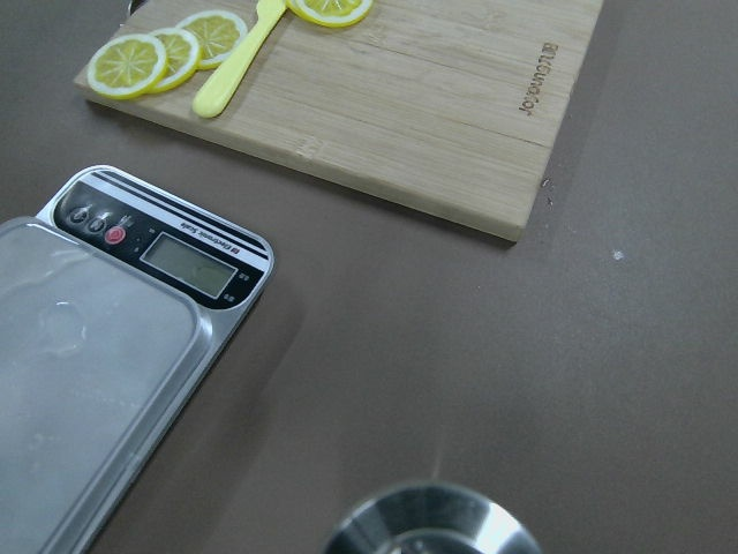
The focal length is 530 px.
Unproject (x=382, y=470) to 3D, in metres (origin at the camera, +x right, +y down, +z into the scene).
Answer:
(0.006, 0.098, 0.267)

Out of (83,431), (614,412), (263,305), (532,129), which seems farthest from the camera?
(532,129)

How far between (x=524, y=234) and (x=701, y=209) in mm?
112

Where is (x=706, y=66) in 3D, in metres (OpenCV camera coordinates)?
(0.241, -0.150, 0.380)

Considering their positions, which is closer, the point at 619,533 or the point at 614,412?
the point at 619,533

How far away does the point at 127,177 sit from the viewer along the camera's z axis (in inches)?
13.03

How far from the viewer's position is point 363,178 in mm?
331

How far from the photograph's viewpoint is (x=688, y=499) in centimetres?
25.6

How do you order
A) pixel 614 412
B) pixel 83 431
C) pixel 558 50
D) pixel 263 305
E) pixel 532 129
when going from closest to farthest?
pixel 83 431 → pixel 614 412 → pixel 263 305 → pixel 532 129 → pixel 558 50

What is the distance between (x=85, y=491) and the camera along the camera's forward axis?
23.3cm

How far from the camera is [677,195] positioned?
333mm

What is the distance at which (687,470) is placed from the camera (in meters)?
0.26

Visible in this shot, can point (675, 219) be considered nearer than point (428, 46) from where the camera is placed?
Yes

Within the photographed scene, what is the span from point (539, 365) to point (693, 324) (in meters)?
0.09

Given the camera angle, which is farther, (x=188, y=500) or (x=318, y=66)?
(x=318, y=66)

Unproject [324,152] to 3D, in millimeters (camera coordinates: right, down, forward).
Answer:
(-29, -78, 339)

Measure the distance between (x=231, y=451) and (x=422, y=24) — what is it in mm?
314

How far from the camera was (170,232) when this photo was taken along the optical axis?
31.1cm

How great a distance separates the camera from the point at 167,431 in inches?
11.03

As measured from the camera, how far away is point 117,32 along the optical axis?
0.40 metres

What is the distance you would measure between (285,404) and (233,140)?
0.586 ft

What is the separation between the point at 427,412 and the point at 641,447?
0.11 m

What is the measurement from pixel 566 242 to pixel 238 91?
23.8 cm
